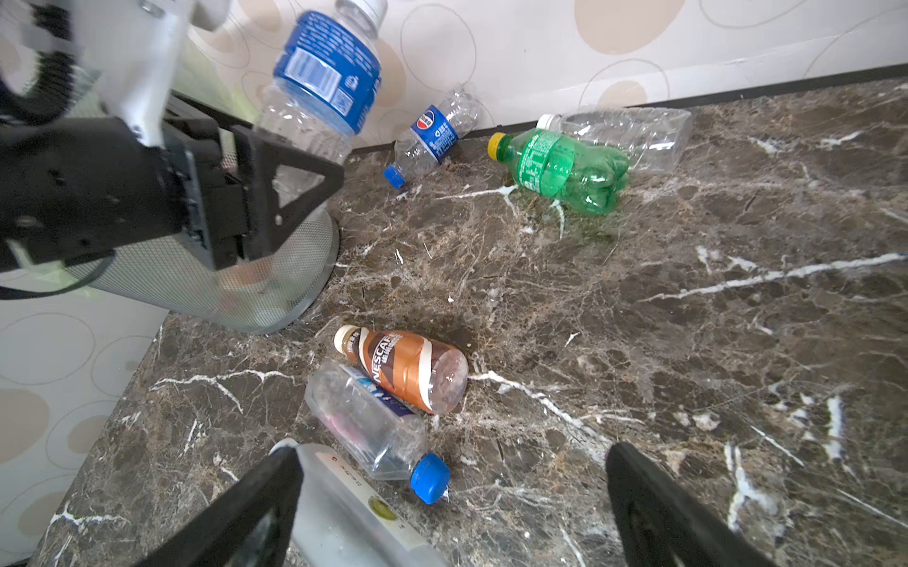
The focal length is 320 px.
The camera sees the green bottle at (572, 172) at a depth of 31.2 centimetres.
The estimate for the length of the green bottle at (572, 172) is 15.9 centimetres.
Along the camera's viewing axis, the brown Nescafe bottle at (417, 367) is 27.3 centimetres out.
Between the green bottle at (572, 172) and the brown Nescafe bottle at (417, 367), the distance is 22.7 centimetres.
